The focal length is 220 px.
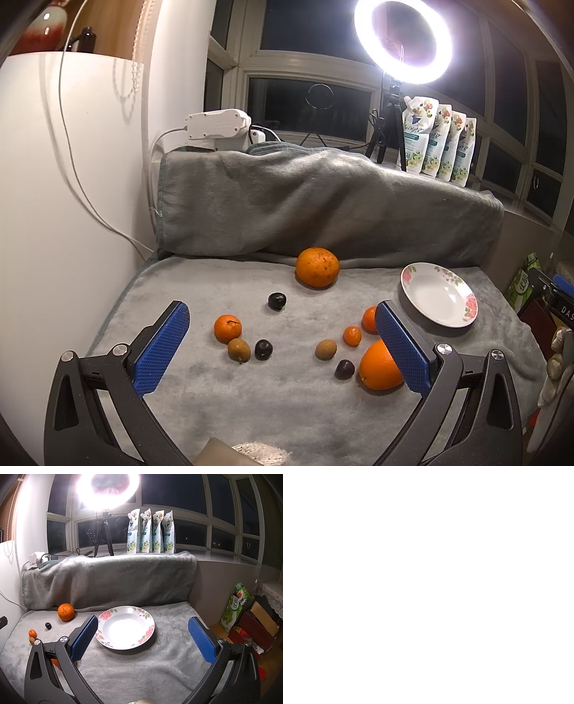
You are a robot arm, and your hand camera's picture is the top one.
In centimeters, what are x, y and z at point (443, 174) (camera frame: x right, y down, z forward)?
(48.1, -19.4, 51.3)

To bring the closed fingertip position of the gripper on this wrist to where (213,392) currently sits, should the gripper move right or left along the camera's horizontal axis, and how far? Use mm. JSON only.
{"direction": "left", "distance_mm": 78}

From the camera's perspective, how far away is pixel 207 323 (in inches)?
11.13

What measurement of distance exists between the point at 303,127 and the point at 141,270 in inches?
40.12

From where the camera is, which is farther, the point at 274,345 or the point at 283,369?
the point at 274,345

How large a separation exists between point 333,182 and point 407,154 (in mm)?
331

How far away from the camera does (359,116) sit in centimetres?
98.9

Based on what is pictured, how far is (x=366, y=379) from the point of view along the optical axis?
0.659ft

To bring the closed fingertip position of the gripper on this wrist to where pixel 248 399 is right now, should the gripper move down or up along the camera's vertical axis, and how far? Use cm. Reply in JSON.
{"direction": "down", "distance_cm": 14.2}

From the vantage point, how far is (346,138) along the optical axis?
1060 millimetres

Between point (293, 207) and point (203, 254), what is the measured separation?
0.192m

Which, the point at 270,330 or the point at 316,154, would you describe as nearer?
the point at 270,330

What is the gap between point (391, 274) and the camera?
409mm

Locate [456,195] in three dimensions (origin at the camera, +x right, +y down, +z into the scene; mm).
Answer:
(369, -93, 357)

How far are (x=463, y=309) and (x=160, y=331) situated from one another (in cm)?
45.5

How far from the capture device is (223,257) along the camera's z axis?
41.8 centimetres

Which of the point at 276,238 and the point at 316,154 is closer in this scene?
the point at 316,154

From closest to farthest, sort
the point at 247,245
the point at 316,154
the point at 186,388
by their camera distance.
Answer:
the point at 186,388
the point at 316,154
the point at 247,245

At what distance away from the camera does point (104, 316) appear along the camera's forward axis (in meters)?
0.243

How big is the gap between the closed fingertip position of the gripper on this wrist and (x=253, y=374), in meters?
0.160

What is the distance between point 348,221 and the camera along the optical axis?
1.274 ft

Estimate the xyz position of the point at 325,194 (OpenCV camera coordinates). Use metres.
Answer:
(0.070, -0.074, 0.360)

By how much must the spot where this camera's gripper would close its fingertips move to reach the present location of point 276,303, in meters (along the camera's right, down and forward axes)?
(-0.009, 0.060, 0.181)

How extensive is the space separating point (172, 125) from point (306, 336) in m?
0.495

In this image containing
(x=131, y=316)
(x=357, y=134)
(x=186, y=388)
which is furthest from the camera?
(x=357, y=134)

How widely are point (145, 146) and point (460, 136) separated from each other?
833 millimetres

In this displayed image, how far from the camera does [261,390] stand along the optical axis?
0.206 m
